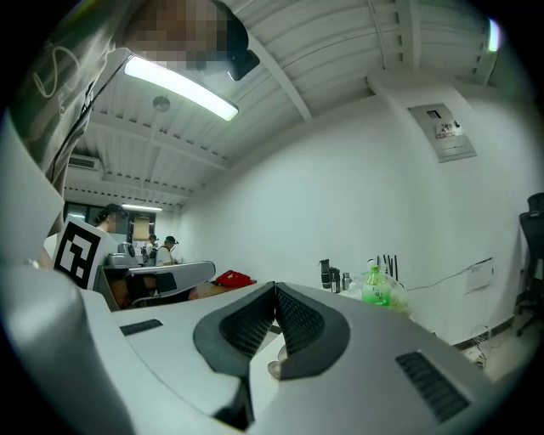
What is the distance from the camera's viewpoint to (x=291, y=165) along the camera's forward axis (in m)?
1.50

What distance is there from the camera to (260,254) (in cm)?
163.6

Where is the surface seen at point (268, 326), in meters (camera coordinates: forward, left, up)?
(0.093, 0.007, -0.096)

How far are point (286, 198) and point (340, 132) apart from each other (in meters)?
0.99

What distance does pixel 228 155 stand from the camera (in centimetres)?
222.2

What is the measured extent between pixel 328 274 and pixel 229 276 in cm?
125.7

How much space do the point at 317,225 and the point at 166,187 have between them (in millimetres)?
3859

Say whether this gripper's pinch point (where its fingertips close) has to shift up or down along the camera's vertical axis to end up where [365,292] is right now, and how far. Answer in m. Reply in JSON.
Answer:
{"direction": "down", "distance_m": 0.222}

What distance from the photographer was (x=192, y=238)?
3022 millimetres

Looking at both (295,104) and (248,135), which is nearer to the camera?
(295,104)

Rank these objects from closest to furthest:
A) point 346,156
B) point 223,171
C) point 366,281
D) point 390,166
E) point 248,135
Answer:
point 366,281, point 390,166, point 346,156, point 248,135, point 223,171

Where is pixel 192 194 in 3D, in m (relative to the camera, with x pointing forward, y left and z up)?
(3.393, 2.505, 0.713)

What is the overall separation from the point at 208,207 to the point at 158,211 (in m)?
3.00

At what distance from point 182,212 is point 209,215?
2.13m

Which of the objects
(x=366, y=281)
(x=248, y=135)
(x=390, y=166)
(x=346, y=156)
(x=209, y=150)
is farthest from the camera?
(x=209, y=150)

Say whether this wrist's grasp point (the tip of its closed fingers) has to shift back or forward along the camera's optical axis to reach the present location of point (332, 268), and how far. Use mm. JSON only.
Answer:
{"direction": "forward", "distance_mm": 796}

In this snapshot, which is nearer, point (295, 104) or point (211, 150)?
point (295, 104)

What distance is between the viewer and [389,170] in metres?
0.89

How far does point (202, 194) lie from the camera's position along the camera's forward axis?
2.91 m

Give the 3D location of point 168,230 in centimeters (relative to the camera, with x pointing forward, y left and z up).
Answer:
(388.9, 396.4, -46.7)

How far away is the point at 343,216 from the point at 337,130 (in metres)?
0.97

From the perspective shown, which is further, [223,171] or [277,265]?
[223,171]

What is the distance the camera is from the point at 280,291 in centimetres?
9.7

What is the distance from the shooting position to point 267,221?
5.321 feet

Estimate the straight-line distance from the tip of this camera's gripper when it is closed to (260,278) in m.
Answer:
1.68

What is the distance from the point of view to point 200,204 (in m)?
2.93

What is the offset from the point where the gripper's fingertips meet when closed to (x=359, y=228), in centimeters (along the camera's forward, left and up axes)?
(90.8, -74.3, -3.6)
